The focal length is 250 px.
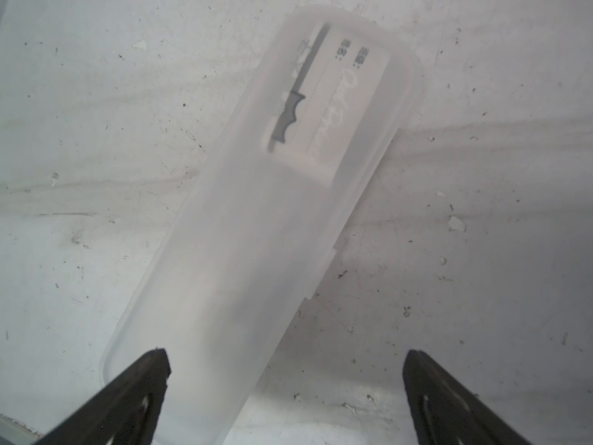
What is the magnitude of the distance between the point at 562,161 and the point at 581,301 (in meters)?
0.063

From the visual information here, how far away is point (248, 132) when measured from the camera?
13.8cm

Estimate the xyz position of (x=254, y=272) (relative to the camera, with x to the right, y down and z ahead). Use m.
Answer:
(-0.023, 0.025, 0.133)

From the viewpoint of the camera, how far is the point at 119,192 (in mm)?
142

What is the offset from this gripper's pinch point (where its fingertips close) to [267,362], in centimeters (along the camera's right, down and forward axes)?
(-1.3, 1.8, 3.5)

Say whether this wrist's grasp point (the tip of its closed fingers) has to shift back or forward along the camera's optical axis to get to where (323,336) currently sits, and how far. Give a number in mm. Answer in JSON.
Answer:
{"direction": "forward", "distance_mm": 34}

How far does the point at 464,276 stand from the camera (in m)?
0.126

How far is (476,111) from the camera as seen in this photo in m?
0.130

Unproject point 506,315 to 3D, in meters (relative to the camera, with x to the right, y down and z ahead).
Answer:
(0.101, 0.042, 0.123)

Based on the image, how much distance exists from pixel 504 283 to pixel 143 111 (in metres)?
0.212

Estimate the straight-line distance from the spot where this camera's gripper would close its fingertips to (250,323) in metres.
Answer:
0.043

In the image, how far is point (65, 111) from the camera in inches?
5.84

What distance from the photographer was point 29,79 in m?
0.152

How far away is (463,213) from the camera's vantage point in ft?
0.419

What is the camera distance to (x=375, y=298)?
0.128 meters

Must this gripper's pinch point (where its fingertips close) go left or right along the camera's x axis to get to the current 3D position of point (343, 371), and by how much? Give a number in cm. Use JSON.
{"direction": "right", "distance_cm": 2.7}

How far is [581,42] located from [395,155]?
0.103 meters

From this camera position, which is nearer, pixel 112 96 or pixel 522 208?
pixel 522 208

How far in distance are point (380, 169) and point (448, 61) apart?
6.3cm

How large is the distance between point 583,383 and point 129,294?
23.0 cm

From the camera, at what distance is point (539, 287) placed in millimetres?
123

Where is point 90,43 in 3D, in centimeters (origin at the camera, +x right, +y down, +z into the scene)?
(-12.8, -10.4, 15.0)

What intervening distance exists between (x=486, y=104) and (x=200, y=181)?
154mm

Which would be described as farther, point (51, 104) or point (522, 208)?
point (51, 104)
